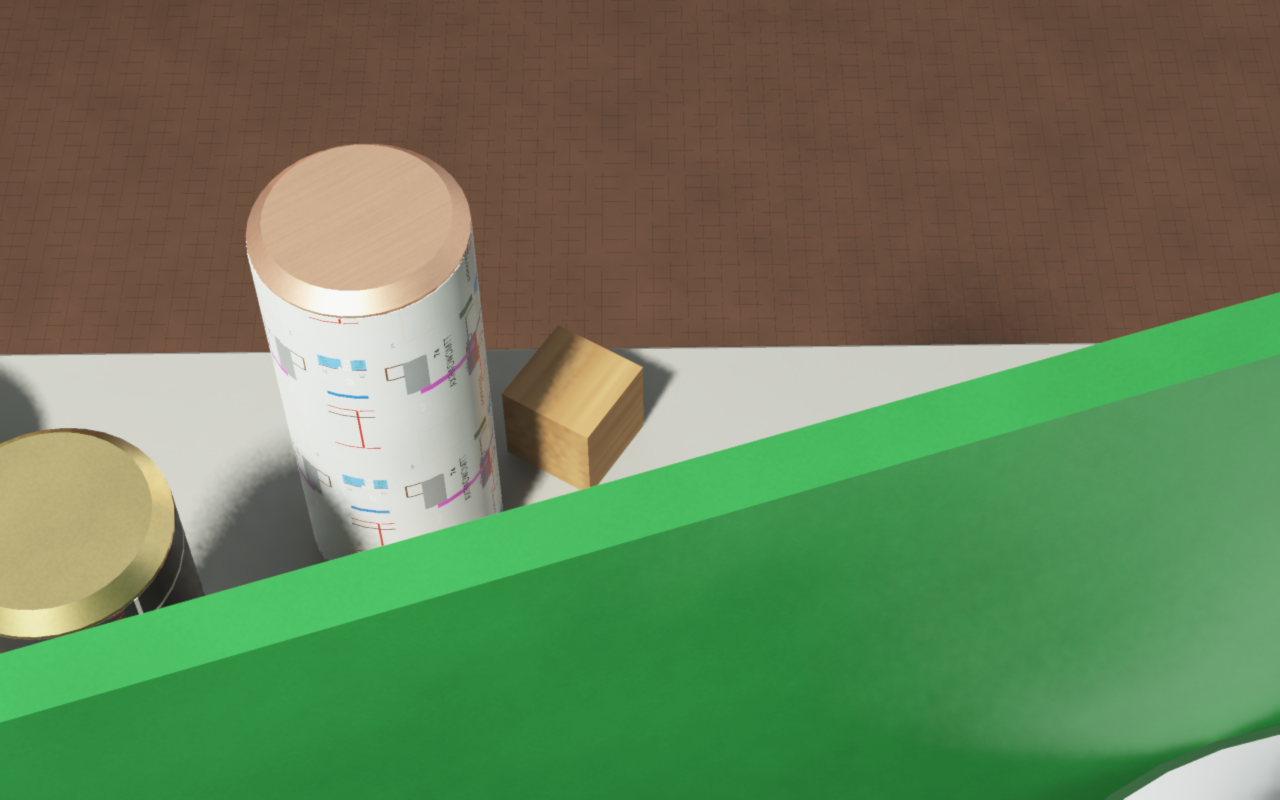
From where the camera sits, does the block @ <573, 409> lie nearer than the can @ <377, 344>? no
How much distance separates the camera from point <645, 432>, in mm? It's roughly 653 millimeters from the lens.
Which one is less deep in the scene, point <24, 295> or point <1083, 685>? Point <1083, 685> is the nearer one.
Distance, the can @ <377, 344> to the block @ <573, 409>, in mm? About 109 millimeters, straight-line.
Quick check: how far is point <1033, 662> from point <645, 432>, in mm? Roughly 213 millimeters.
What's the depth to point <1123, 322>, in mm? Depth: 1734 millimeters.
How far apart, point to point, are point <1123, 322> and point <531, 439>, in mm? approx 1172 millimeters
